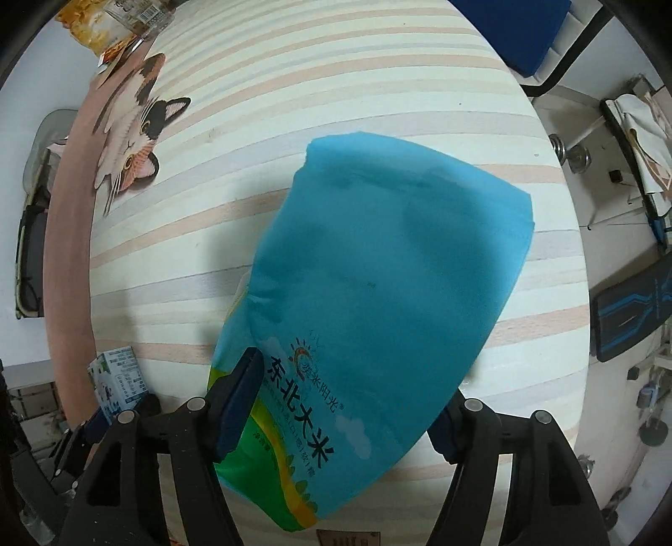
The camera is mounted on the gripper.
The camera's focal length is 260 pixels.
Checking: how far is the point at [173, 260] from my camera right now? Roughly is fine.
Answer:
140 mm
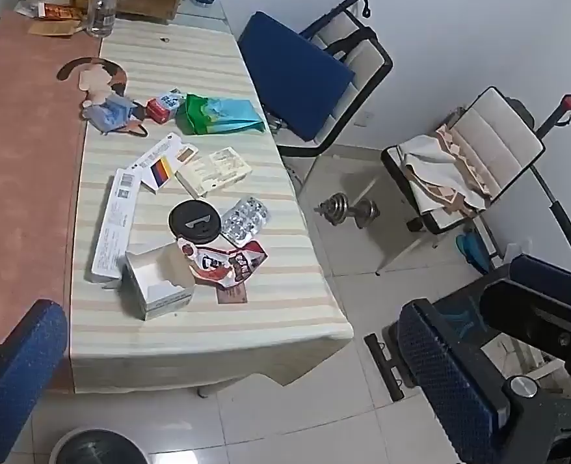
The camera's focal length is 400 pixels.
Checking: how far is the table at [202, 321] from my camera right now? Roughly is fine.
Answer:
589 mm
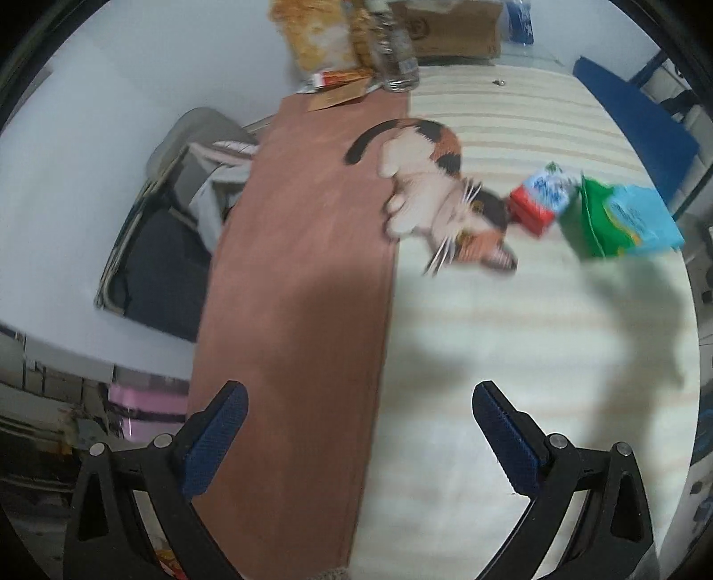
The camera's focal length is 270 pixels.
Checking: how far is the grey bin at [178, 222] from my camera right now? Roughly is fine.
Answer:
778 mm
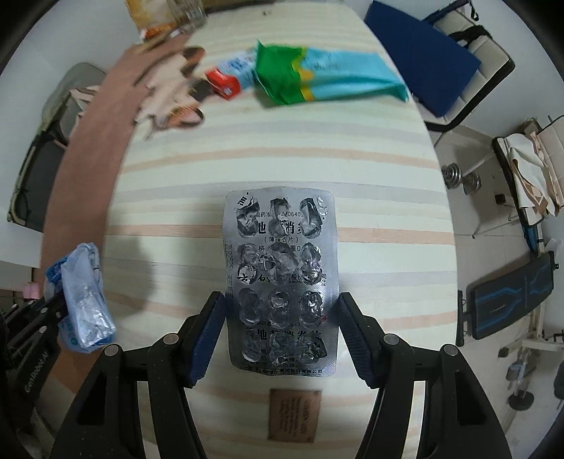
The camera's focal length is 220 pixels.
Checking: how far is the flat silvery foil blister sheet at [280, 278] from my camera right now? Roughly is fine.
Answer:
114 mm
